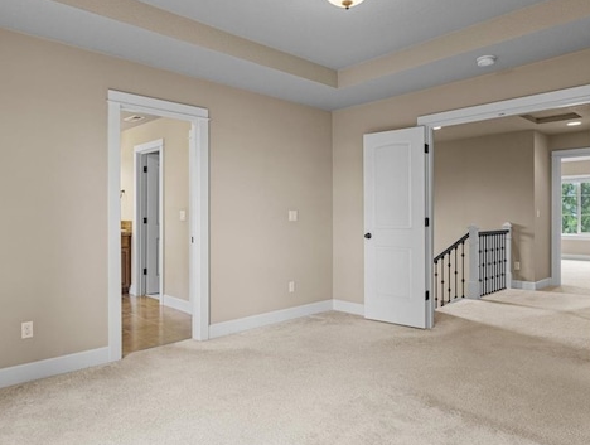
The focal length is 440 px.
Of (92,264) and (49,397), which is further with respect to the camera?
(92,264)

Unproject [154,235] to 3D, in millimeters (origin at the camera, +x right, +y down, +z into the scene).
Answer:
(-2158, 191, 6716)

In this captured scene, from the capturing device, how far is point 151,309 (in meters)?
5.69

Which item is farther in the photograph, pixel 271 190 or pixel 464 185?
pixel 464 185

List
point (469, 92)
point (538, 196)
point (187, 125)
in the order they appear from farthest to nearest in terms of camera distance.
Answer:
point (538, 196) > point (187, 125) > point (469, 92)

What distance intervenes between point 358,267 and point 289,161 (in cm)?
153

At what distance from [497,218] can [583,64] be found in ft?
14.5

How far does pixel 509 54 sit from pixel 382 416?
2982mm

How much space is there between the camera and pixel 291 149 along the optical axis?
5.08 meters

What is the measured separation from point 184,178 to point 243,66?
215 cm

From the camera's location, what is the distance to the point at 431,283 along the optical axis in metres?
4.69

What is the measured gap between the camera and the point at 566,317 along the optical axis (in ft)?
16.6

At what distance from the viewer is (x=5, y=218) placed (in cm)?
310

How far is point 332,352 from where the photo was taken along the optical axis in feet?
12.4

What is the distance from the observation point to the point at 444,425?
2.47m

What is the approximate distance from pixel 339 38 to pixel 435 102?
1399 mm

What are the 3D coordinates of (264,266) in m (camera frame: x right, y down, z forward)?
(-0.34, 0.48, 4.79)

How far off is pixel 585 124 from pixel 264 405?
22.3ft

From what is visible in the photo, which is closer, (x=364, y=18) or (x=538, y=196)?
(x=364, y=18)

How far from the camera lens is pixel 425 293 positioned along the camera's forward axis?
4563 mm

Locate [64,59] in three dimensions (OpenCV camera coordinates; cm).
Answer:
(-177, -125, 336)

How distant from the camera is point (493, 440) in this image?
7.53 feet

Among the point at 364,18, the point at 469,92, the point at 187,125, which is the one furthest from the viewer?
the point at 187,125
